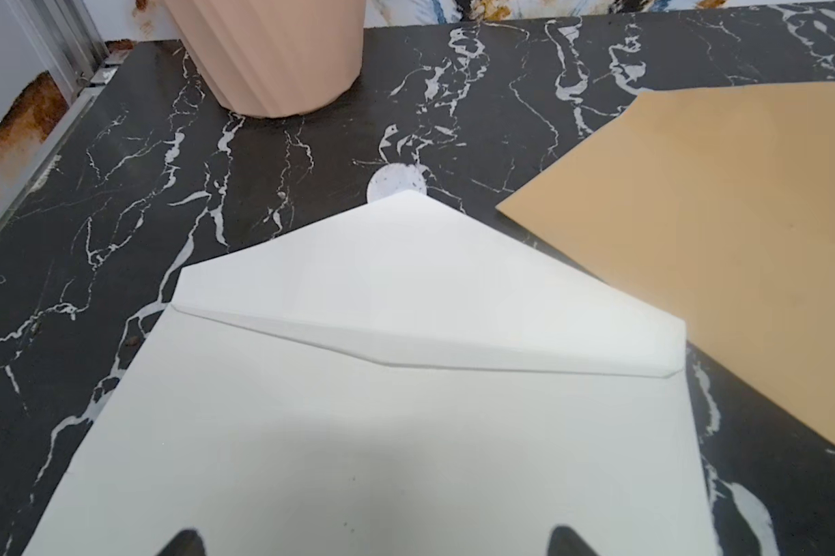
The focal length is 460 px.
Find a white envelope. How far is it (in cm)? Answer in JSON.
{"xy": [375, 434], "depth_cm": 16.8}
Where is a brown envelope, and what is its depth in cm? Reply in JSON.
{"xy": [800, 235], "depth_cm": 20.3}
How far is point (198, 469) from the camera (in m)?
0.17
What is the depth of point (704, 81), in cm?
28.2
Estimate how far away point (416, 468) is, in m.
0.16
